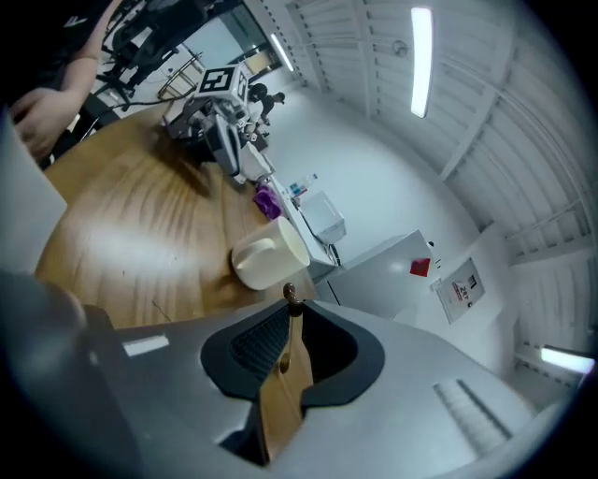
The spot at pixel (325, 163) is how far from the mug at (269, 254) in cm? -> About 229cm apart.
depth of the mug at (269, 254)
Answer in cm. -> 16cm.
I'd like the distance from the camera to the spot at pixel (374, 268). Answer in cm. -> Looks like 93cm.
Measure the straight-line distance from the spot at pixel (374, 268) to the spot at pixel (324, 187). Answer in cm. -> Just about 142cm.
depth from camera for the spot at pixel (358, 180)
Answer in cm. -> Close to 182cm.
